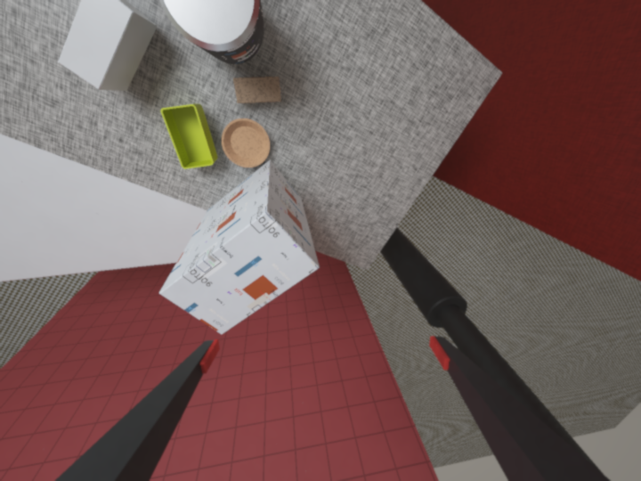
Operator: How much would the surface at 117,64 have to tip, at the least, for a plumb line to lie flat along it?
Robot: 0°
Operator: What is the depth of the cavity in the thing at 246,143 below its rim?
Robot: 9 mm
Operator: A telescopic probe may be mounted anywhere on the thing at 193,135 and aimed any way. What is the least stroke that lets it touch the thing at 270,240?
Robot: 43 mm
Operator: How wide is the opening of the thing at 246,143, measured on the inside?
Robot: 55 mm
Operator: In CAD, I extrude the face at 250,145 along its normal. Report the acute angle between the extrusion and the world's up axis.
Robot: 0°
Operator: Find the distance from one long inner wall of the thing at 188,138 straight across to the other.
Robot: 35 mm
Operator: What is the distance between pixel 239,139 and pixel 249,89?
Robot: 61 mm
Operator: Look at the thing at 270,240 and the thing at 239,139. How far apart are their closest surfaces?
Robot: 5 mm
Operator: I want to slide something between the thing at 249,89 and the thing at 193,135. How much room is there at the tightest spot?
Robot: 44 mm
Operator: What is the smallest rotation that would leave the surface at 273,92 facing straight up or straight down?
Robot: 0°
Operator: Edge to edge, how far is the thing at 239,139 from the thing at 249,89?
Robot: 16 mm
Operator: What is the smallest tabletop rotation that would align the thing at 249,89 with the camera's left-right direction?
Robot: 2°
